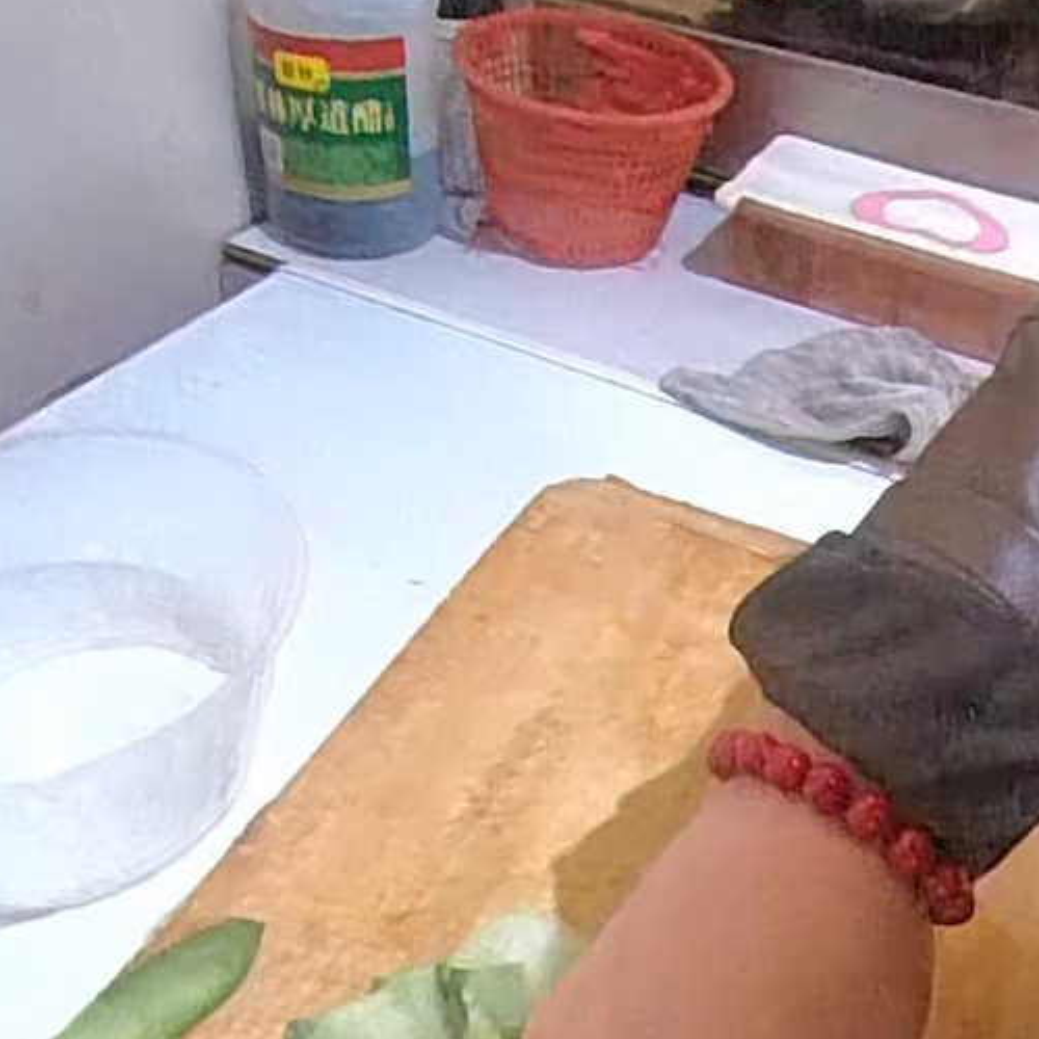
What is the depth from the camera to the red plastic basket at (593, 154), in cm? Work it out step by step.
Opposite edges: (461, 81), (734, 81)
Physical size across the line of sight ≈ 19.6 cm
Size in pixels = 734 - 461 = 273 px
Focal length ≈ 1200 px
Depth = focal length · physical size / size in pixels = 1200 · 19.6 / 273 = 86.2 cm
